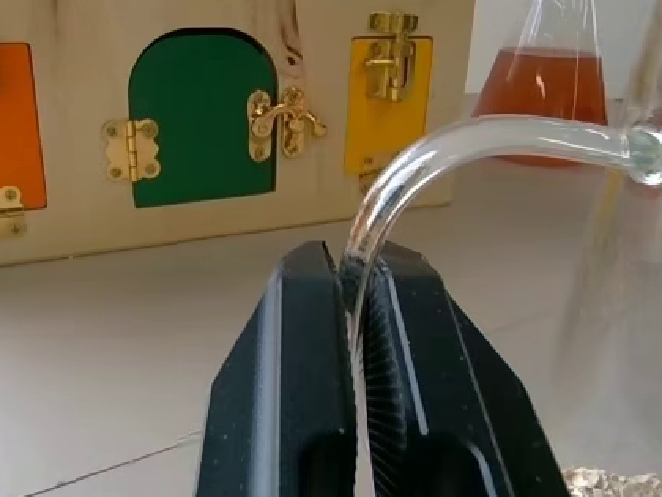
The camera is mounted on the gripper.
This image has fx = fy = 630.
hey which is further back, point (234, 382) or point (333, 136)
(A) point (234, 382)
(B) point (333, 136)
B
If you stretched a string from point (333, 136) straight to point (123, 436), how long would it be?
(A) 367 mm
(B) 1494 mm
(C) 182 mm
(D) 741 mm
C
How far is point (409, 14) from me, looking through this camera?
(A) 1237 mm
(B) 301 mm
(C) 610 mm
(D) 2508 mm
B
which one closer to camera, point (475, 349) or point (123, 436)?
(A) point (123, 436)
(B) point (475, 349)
B
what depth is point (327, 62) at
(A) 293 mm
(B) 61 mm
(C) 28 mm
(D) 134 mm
A
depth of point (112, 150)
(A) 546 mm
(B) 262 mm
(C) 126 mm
B
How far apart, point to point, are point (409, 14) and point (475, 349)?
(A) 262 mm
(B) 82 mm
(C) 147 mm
A
